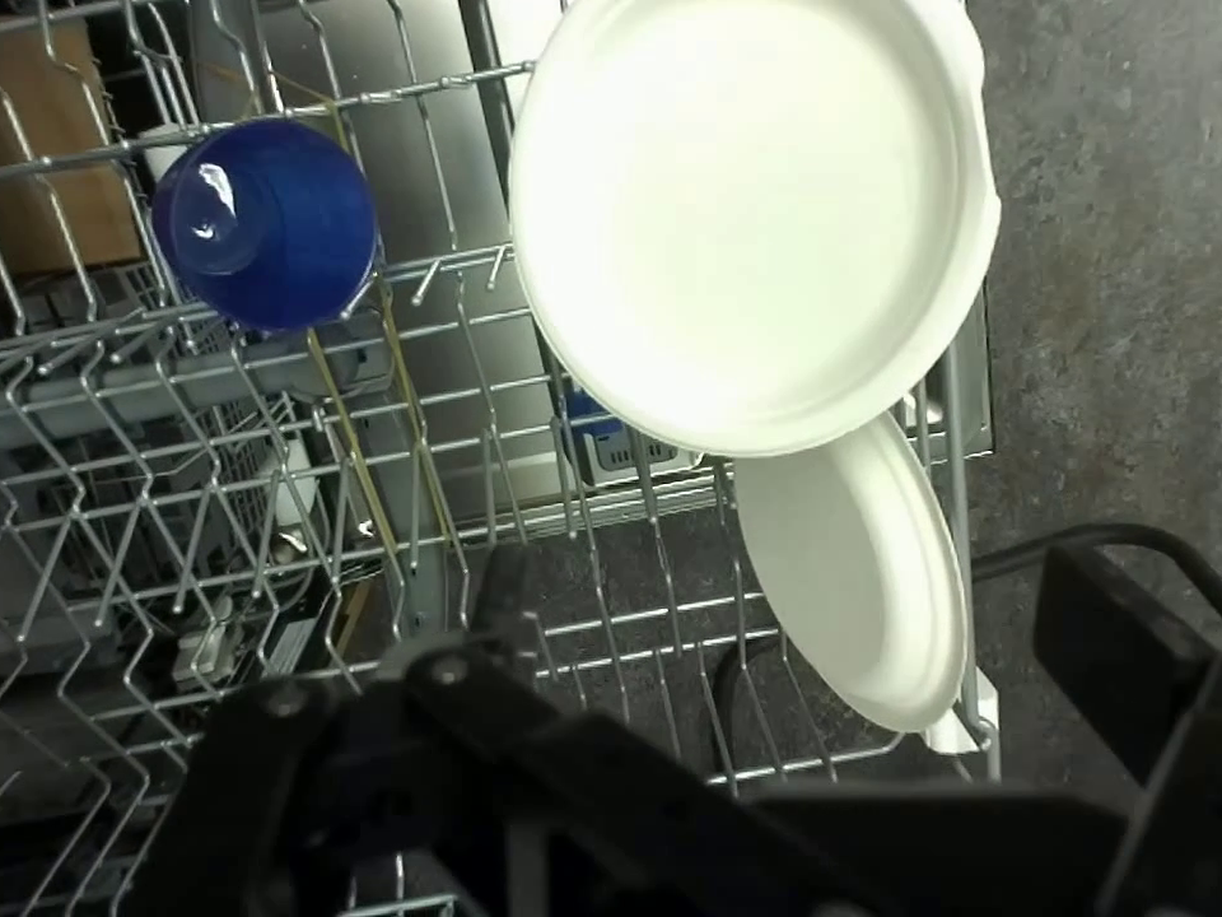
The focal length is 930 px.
- the blue cup at (269, 223) grip opening: 7.7 cm
- distance camera to the blue cup at (269, 223): 34.3 cm
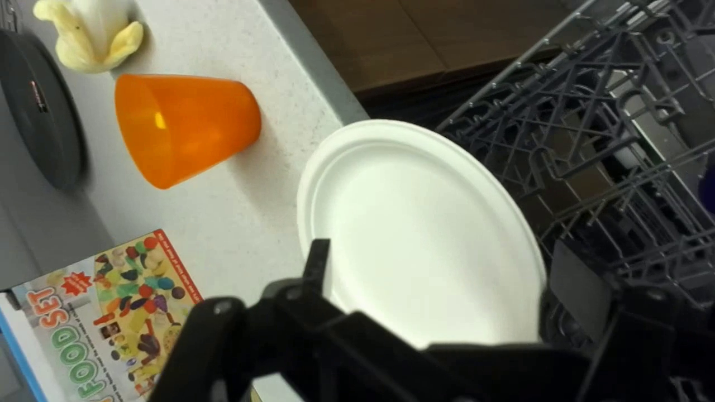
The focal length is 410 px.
- the orange cup at (190, 128) grip opening: 6.6 cm
- distance camera to the orange cup at (190, 128): 26.5 cm
